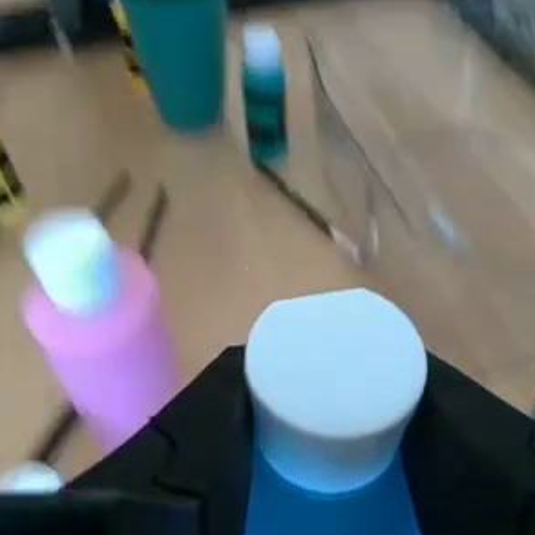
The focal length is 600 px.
Question: Seen from the camera, does reaching the pink bottle seen at (x=92, y=313) from its left put the hand between the white cap seen at (x=336, y=356) and the pink bottle seen at (x=92, y=313)?
Answer: no

Question: If x runs from the photo's left edge rightward, is the white cap seen at (x=336, y=356)'s x minus the pink bottle seen at (x=92, y=313)'s x negative?
Answer: no

